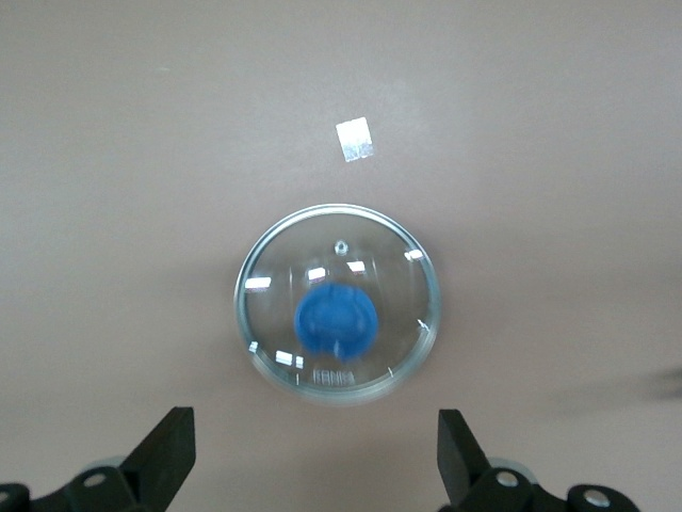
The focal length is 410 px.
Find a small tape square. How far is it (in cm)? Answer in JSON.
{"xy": [355, 140], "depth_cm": 33.2}
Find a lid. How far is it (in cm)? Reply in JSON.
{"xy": [338, 317], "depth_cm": 32.9}
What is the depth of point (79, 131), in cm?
32.8
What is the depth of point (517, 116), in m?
0.331
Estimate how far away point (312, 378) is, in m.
0.366
